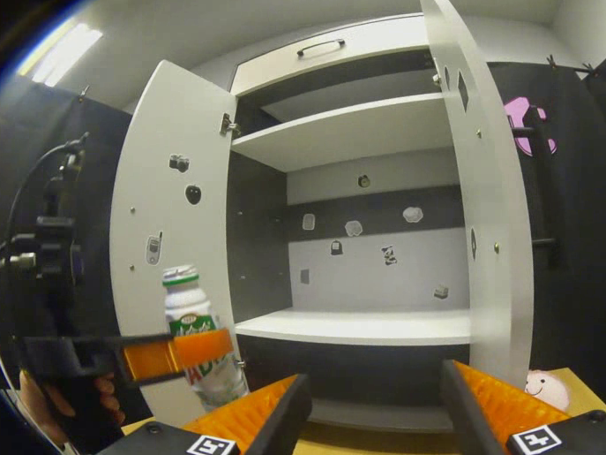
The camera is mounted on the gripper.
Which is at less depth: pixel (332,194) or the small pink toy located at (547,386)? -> The small pink toy located at (547,386) is closest.
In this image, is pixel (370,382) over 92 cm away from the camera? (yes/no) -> No.
